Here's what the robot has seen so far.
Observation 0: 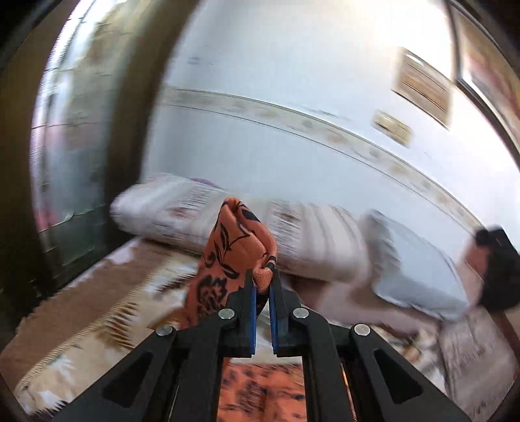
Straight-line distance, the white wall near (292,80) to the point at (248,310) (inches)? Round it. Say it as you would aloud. Thirty-six inches.
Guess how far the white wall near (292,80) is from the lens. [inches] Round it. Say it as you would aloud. Twenty-eight inches.
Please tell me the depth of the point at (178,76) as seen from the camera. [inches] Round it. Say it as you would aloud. Thirty inches.
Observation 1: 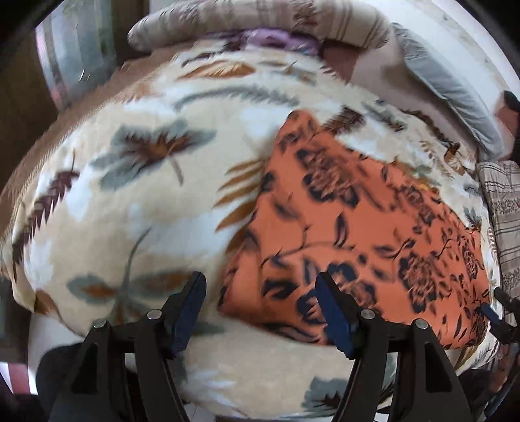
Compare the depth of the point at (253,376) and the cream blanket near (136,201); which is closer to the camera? The point at (253,376).
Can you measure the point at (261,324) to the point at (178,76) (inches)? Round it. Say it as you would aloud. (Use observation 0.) Forty-five inches.
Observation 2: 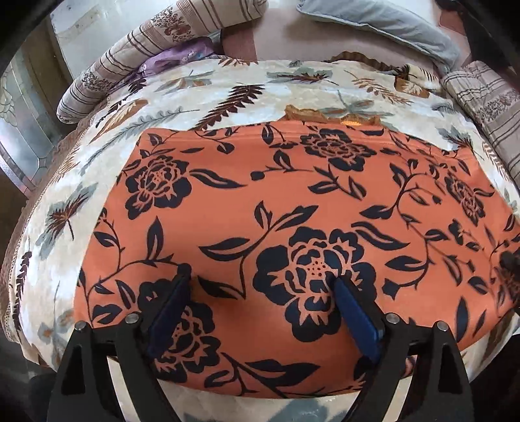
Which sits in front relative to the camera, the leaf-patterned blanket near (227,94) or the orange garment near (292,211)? The orange garment.
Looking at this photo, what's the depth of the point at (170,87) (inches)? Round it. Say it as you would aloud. Fourteen inches.
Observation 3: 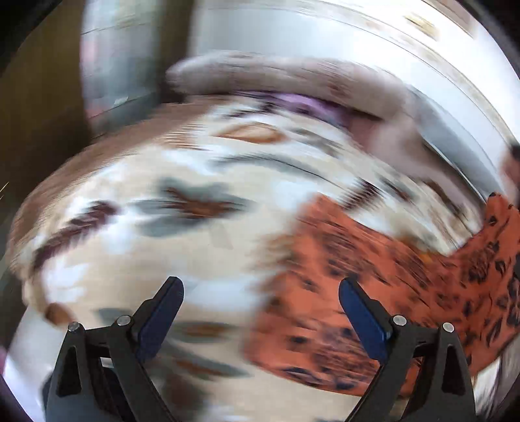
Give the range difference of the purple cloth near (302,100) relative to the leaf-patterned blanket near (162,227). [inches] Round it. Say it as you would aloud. Ten inches.
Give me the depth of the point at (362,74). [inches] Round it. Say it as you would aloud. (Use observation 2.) Fourteen inches.
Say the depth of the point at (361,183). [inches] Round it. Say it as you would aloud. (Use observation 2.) Six inches.
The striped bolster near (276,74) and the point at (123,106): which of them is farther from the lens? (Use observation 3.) The point at (123,106).
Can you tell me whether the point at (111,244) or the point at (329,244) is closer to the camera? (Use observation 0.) The point at (329,244).
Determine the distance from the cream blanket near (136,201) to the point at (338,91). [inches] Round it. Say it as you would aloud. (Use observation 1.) Nineteen inches.
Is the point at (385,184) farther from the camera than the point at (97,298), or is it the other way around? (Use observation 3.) The point at (385,184).
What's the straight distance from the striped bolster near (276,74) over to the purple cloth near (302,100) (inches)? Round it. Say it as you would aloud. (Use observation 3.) Four inches.
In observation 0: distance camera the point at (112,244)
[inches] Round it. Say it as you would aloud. Thirty-one inches.
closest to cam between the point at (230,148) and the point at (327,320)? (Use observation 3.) The point at (327,320).
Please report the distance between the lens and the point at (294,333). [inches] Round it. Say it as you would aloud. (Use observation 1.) Five inches.
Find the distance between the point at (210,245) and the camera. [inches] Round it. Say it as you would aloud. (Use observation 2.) Five inches.
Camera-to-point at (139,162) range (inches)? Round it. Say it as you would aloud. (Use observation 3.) Twelve inches.
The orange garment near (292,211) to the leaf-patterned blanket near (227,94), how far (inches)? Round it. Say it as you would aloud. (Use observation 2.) Twelve inches.
